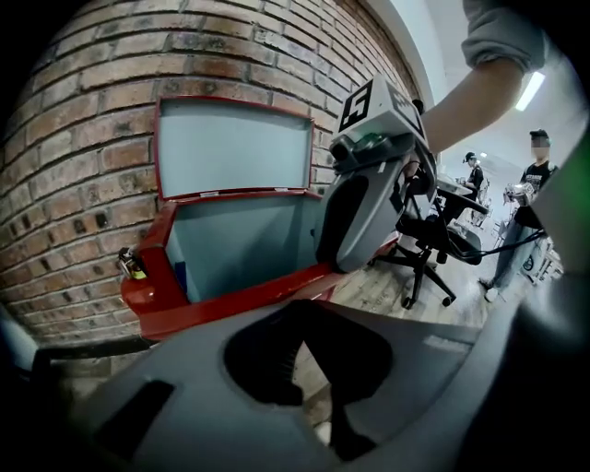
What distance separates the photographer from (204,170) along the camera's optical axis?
0.777 ft

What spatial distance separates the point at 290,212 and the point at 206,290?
1.085 ft

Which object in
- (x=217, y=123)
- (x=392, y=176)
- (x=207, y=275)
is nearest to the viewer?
(x=392, y=176)

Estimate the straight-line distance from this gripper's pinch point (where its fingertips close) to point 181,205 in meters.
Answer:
0.262

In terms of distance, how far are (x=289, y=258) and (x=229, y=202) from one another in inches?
10.97

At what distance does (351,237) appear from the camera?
0.339 feet

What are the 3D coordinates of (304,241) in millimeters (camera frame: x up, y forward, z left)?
(-26, 444, -25)

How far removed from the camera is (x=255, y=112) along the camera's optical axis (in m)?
0.250

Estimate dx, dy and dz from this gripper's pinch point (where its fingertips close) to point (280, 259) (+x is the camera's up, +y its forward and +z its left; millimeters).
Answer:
(-33, 349, 62)

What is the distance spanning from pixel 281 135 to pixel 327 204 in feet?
0.913

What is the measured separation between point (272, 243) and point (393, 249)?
1.130 metres

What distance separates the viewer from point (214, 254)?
0.312 meters

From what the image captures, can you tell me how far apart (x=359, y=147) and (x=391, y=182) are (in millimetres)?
53

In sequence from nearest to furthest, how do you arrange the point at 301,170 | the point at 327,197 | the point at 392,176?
the point at 392,176 < the point at 327,197 < the point at 301,170

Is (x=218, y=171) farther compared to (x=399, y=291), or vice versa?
(x=399, y=291)

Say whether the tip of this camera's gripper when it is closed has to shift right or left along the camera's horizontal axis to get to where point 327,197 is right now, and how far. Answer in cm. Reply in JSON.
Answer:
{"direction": "right", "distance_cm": 2.9}

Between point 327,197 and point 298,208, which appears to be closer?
point 327,197

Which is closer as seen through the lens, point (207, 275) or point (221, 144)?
point (221, 144)

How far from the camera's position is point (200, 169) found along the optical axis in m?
0.233

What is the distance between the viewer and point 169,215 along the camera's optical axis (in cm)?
15.1

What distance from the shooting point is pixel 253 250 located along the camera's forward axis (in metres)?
0.379

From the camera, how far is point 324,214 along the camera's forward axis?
0.151 m

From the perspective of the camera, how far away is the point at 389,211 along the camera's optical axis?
9.6 centimetres

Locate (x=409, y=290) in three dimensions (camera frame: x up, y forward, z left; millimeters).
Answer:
(-372, 721, -733)

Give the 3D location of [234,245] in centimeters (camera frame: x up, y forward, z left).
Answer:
(-3.0, 33.7, 15.9)

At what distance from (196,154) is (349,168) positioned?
11.27 inches

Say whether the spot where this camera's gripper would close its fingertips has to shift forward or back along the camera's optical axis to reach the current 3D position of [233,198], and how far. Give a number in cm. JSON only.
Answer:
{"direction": "forward", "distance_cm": 15.5}
